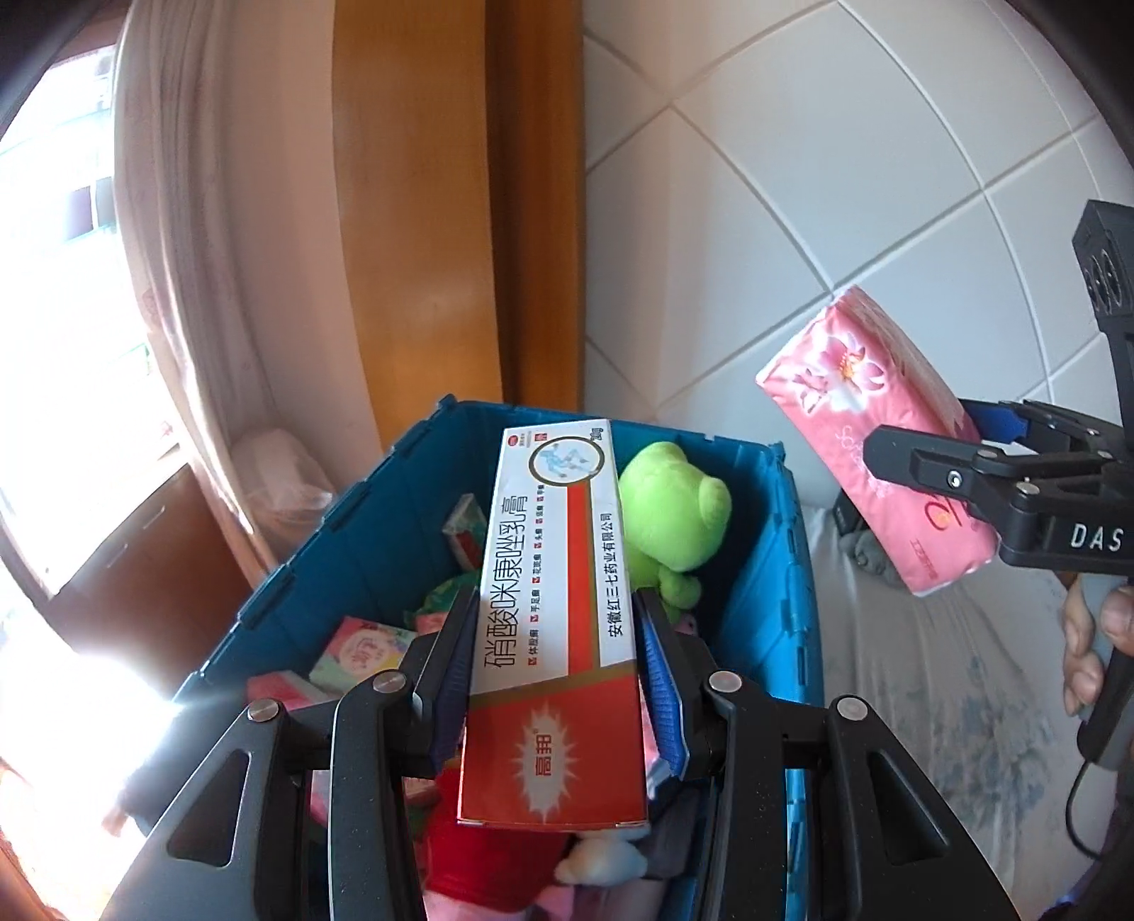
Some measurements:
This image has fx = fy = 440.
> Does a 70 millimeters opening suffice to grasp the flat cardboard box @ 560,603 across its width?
yep
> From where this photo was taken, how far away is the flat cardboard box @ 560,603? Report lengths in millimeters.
109 millimeters
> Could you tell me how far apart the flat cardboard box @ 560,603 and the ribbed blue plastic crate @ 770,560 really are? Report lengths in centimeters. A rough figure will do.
29 centimeters
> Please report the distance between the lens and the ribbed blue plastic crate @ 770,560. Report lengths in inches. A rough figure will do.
13 inches
